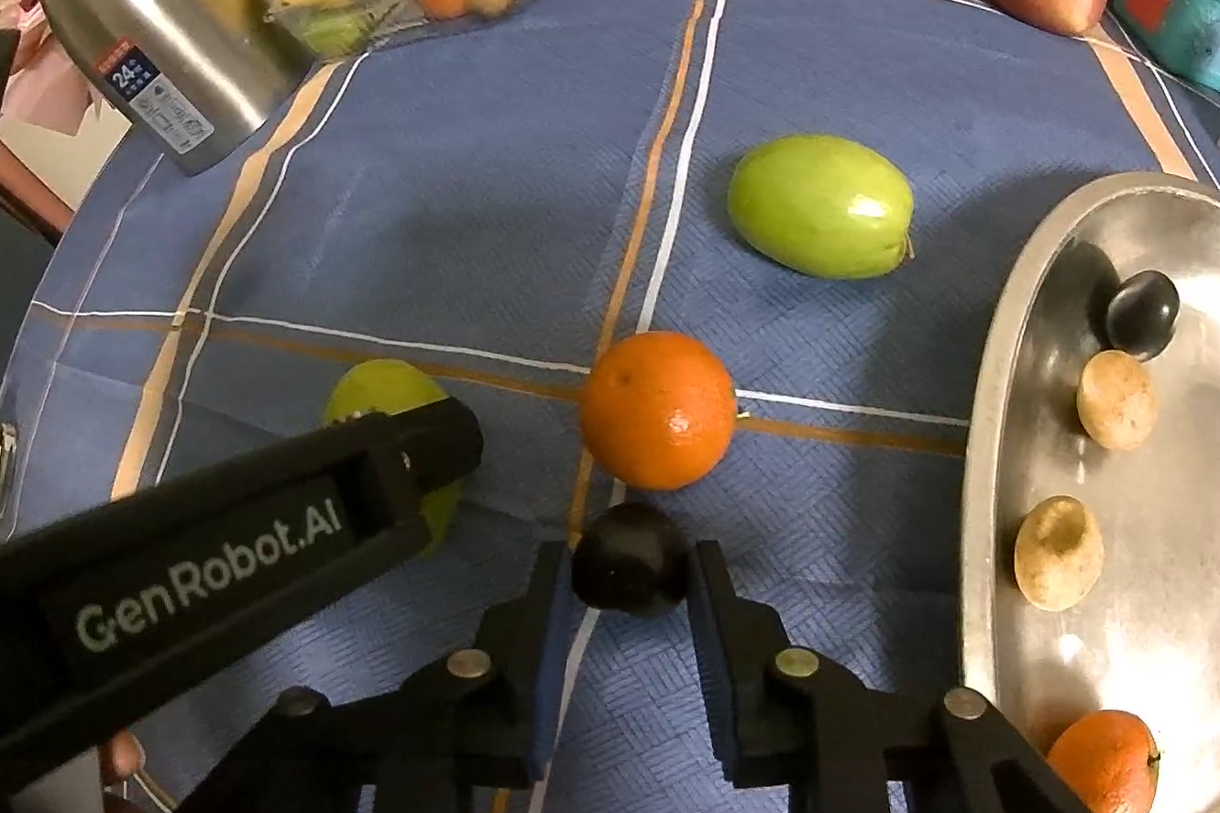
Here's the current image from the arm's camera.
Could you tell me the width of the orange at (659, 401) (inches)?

The physical width of the orange at (659, 401) comes out to 1.3 inches.

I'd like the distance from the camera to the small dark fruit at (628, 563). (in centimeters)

Looking through the camera, the small dark fruit at (628, 563) is about 11.6 centimeters away.

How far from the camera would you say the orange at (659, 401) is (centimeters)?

In camera coordinates, the orange at (659, 401) has a depth of 11.6 centimeters.

